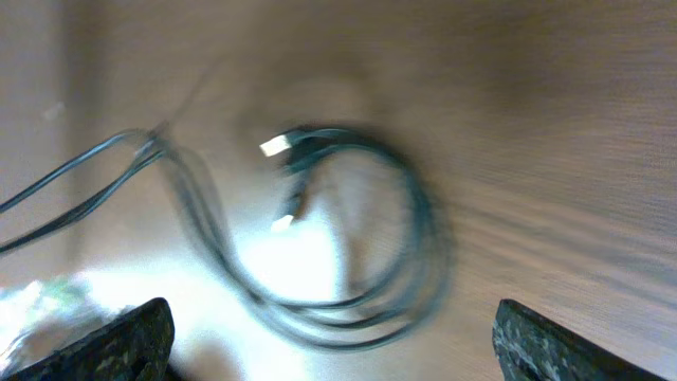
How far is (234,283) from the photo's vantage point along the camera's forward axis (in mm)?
351

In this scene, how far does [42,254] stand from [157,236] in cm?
65.4

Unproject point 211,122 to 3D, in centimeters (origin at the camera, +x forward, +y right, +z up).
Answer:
(35.4, -12.9, 6.9)

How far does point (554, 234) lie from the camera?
6.61 inches

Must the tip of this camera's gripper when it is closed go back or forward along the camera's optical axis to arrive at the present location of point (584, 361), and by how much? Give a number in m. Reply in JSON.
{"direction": "back", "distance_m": 0.033}

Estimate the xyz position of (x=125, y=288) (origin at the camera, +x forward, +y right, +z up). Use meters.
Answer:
(0.556, -0.343, -0.162)

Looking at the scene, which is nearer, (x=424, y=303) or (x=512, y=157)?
(x=512, y=157)

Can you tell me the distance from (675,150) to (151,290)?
0.556m

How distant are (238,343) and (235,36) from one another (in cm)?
30.5

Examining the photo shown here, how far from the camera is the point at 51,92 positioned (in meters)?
0.734

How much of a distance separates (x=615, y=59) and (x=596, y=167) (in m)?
0.047

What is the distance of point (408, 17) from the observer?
0.207 m

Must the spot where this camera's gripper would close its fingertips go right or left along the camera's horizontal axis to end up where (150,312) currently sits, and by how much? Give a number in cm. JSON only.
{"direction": "left", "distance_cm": 4.5}

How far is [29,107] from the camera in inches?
31.71

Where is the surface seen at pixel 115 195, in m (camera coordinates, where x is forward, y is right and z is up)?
(0.549, -0.354, -0.010)

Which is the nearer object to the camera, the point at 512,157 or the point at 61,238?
the point at 512,157

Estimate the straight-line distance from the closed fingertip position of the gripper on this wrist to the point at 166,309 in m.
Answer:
0.046

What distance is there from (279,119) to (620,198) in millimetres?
229

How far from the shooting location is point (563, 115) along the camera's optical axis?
6.36 inches

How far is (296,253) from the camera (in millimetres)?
288

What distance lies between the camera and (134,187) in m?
0.496

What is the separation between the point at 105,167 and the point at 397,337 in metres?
0.562

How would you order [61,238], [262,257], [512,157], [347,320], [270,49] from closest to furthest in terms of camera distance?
[512,157] → [347,320] → [270,49] → [262,257] → [61,238]

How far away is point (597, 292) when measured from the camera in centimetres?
15.9

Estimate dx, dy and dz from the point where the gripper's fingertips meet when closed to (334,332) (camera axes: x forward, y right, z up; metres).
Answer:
(0.173, 0.000, -0.077)

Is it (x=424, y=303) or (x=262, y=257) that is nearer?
(x=424, y=303)

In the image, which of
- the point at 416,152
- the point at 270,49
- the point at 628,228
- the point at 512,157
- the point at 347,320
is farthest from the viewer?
the point at 270,49
